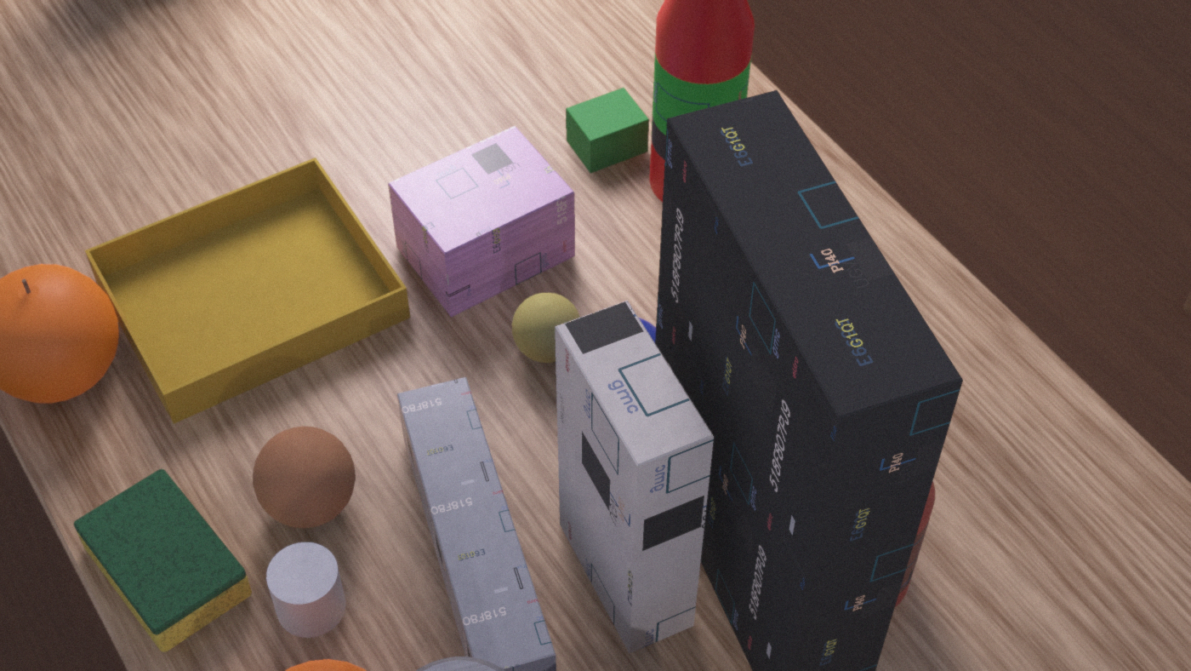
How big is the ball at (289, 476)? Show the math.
Physical span ≈ 5.6 cm
Opposite edges: (253, 476), (355, 476)
Span in the image = 355 - 253 = 102 px
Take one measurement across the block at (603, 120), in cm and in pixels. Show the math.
Physical span ≈ 4.6 cm
Opposite edges: (595, 97), (619, 162)
Span in the image = √((619 - 595)² + (162 - 97)²) = 69 px
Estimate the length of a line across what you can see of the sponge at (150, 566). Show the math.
Physical span ≈ 5.9 cm
Opposite edges: (116, 592), (207, 524)
Span in the image = √((207 - 116)² + (592 - 524)²) = 114 px
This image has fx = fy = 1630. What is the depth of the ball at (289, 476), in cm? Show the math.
Distance = focal length × physical span / span in the image = 1630 × 5.6 / 102 = 89.5 cm
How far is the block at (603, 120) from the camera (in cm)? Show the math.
Distance = focal length × physical span / span in the image = 1630 × 4.6 / 69 = 108.7 cm
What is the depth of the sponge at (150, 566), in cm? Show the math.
Distance = focal length × physical span / span in the image = 1630 × 5.9 / 114 = 84.4 cm
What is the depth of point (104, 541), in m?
0.892
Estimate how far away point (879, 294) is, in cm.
68.1
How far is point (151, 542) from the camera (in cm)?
89.1
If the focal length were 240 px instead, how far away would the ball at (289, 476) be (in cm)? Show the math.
Distance = focal length × physical span / span in the image = 240 × 5.6 / 102 = 13.2 cm
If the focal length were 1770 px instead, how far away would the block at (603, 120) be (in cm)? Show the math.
Distance = focal length × physical span / span in the image = 1770 × 4.6 / 69 = 118.0 cm
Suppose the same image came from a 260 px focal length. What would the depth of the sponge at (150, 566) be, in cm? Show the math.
Distance = focal length × physical span / span in the image = 260 × 5.9 / 114 = 13.5 cm
